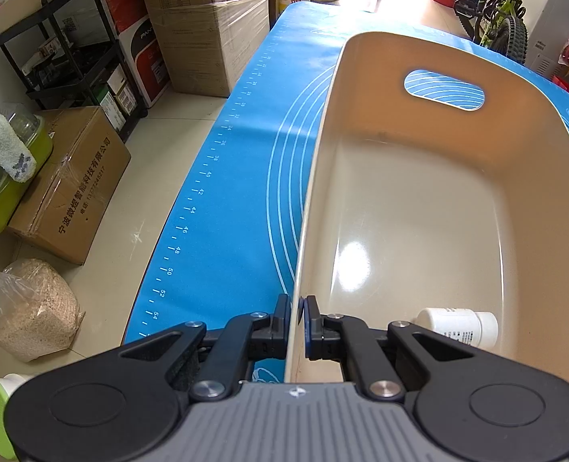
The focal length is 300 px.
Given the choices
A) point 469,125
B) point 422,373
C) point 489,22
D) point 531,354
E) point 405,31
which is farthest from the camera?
point 489,22

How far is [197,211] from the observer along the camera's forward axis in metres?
0.264

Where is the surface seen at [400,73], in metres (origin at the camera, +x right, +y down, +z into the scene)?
(0.099, -0.137, 0.220)

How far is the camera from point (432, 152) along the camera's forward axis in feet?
0.911

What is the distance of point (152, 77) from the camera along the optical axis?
89.1cm

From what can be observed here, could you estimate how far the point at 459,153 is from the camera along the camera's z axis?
0.271m

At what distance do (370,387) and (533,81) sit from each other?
24.37 inches

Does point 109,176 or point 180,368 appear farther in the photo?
point 109,176

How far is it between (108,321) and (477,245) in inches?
31.27

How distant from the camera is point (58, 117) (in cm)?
67.1

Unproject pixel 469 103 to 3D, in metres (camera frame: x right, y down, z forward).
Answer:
(0.248, -0.173, 0.322)

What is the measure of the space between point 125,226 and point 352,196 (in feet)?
2.363

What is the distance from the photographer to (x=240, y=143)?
0.970 ft

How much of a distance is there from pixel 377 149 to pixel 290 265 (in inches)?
5.71

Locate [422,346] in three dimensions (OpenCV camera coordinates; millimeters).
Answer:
(39, 34, 75)

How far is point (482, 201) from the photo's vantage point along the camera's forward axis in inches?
10.11

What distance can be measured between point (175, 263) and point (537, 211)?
1.063 ft

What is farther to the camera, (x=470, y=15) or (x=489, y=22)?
(x=470, y=15)

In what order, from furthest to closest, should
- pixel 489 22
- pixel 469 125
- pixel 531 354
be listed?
1. pixel 489 22
2. pixel 469 125
3. pixel 531 354

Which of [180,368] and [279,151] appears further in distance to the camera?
[279,151]

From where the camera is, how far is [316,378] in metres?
0.195

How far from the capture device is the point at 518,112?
19.9 centimetres

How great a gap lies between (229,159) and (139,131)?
830mm
